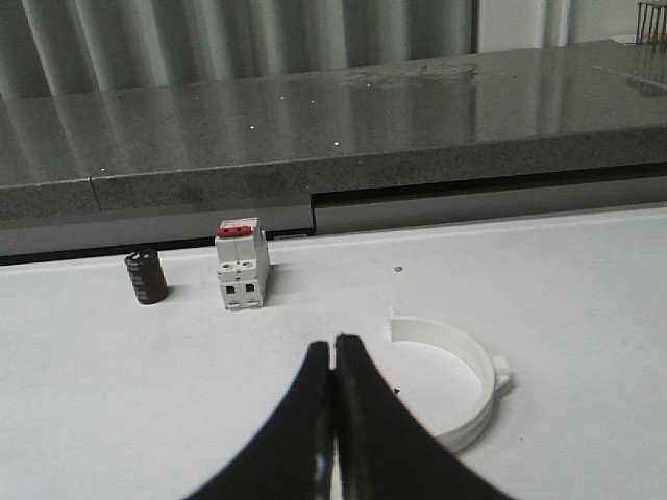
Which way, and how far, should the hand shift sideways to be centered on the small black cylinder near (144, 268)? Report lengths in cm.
It's 17.8 cm to the left.
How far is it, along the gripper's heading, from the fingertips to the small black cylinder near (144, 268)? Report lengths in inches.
13.3 in in the pointing direction.
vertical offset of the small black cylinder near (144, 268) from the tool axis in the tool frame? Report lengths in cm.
Shift 12.3 cm down.
